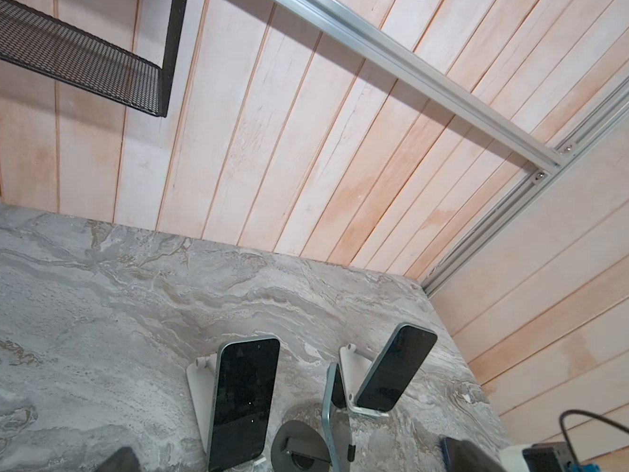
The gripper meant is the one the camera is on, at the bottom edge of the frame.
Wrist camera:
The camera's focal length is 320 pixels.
| forward distance from the gripper tips along the tool axis to the dark round phone stand @ (299,445) | 21.6 centimetres |
| the dark round phone stand @ (299,445) L-R distance from jaws | right by 0.9 centimetres |
